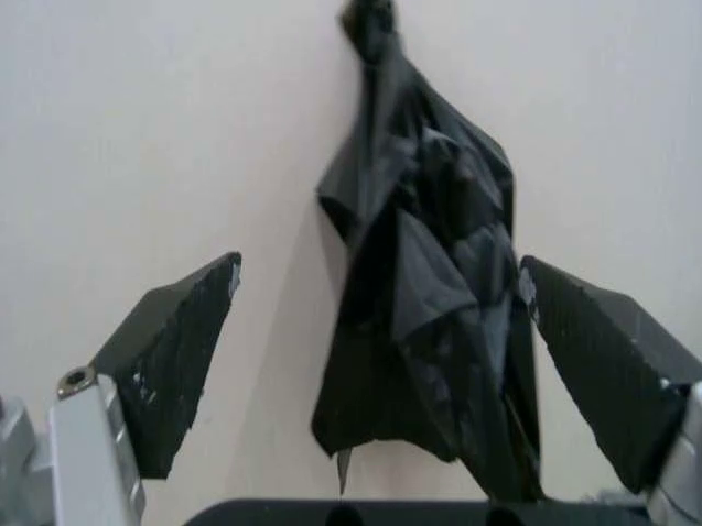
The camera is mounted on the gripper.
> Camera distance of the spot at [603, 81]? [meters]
About 0.570 meters.
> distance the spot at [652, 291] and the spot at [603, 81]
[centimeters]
About 34.9 centimeters.
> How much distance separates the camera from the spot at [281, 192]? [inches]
About 15.9 inches.
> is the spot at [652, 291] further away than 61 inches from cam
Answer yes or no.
No.
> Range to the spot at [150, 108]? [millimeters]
About 342 millimeters.
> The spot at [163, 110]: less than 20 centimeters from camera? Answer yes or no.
No.
